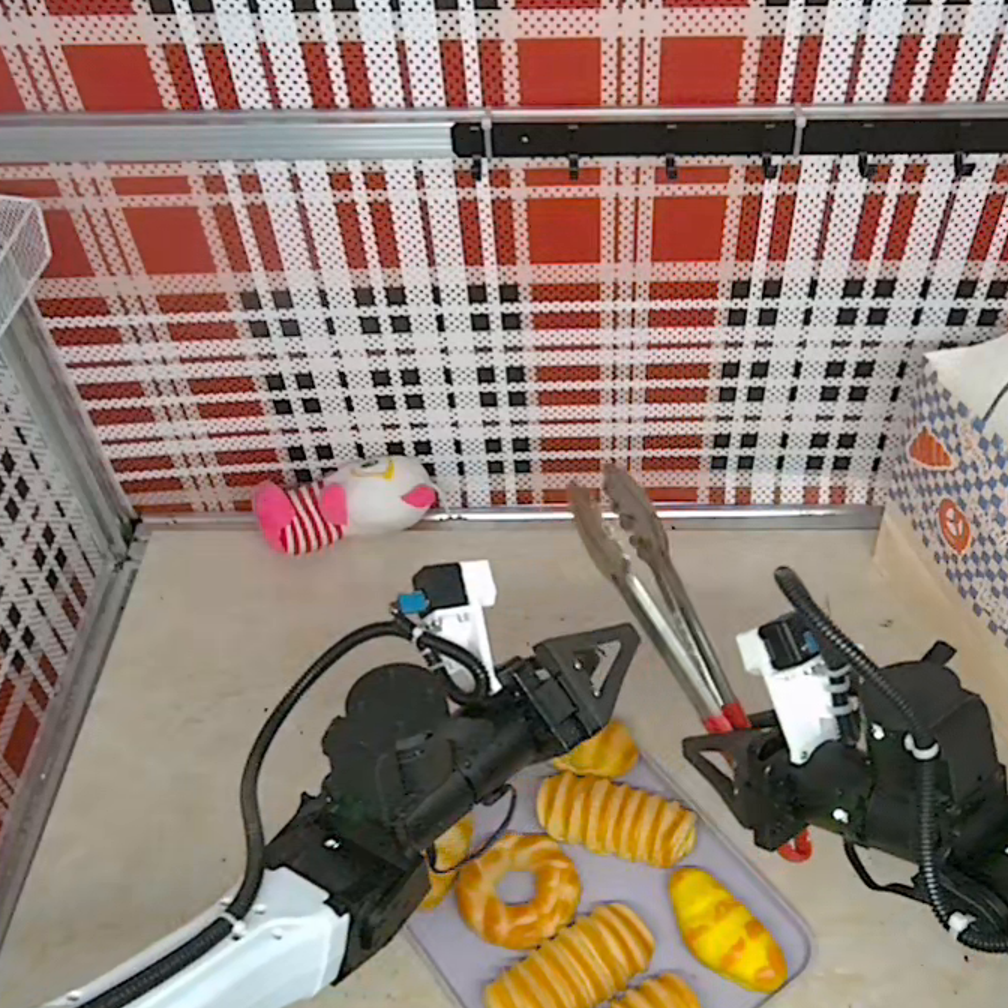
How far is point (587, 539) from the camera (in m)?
0.763
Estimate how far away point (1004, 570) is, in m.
0.960
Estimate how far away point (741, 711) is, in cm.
75.9
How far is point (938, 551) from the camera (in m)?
1.050
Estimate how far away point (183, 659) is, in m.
1.125
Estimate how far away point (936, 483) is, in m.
1.012
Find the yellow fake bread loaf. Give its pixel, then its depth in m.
(722, 930), 0.892 m
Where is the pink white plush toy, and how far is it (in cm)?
(365, 495), 116.0 cm
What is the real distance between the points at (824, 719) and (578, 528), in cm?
21.3
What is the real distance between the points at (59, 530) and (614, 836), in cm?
69.6
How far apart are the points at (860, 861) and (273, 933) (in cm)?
36.7
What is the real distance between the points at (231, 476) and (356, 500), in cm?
17.3
